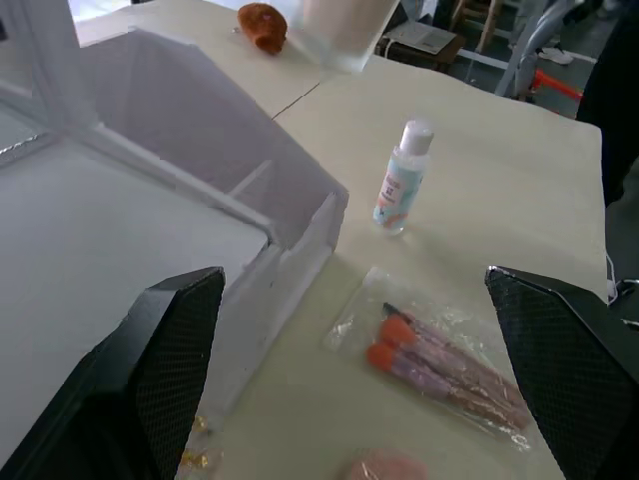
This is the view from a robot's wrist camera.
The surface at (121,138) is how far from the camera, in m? 0.186 m
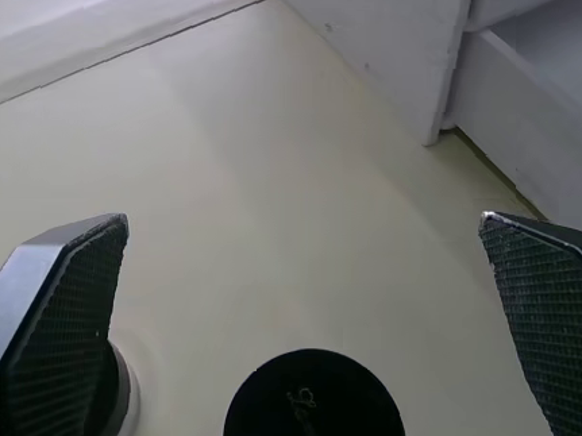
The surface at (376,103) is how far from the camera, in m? 0.269 m
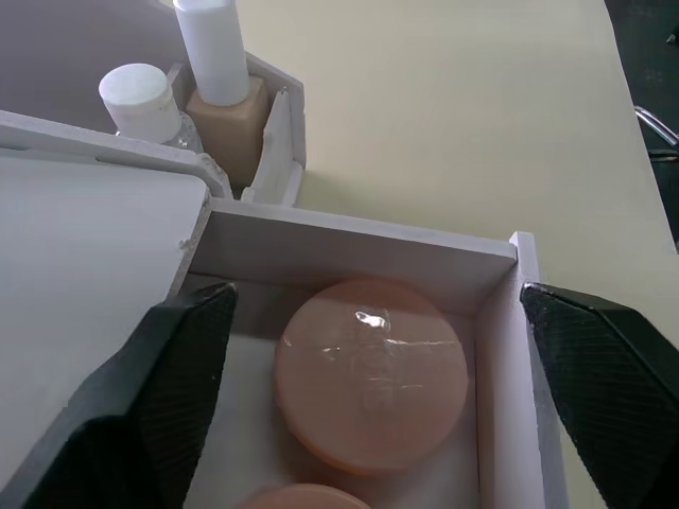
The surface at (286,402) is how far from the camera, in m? 0.112 m
